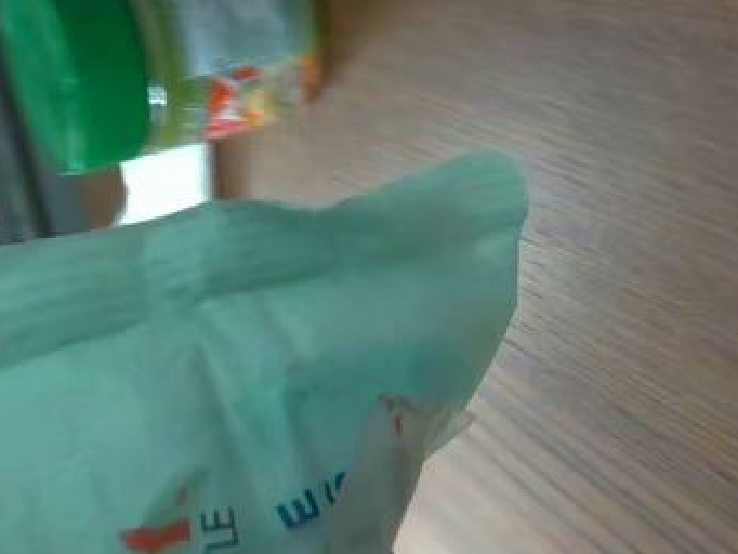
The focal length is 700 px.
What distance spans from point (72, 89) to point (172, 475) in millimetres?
136

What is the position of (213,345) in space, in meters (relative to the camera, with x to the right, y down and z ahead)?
(-0.019, 0.009, 0.086)

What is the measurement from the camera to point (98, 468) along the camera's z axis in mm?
77

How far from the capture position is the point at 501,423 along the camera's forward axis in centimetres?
22.1

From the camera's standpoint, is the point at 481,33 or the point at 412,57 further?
the point at 412,57

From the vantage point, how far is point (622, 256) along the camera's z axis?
167 millimetres

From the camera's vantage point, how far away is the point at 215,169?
0.32 metres

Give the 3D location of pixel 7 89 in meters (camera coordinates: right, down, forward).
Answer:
(-0.265, -0.139, 0.488)

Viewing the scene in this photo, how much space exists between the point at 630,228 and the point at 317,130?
119mm

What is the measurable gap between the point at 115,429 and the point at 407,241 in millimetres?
49

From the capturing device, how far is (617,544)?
19.8cm

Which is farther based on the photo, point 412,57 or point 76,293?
point 412,57

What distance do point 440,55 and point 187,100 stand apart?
2.80 inches

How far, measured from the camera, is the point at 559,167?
17.2cm

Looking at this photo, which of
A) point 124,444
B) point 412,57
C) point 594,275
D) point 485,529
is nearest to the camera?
point 124,444

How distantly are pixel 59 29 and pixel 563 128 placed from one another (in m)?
0.13

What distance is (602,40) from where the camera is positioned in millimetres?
153

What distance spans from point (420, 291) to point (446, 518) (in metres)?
0.19

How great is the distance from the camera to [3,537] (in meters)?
0.07

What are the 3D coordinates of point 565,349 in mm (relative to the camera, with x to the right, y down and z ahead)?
(50, 19, 190)

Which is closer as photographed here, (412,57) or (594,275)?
(594,275)

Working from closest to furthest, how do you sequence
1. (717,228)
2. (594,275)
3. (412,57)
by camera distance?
1. (717,228)
2. (594,275)
3. (412,57)

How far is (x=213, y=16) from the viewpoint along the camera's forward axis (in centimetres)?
19.5
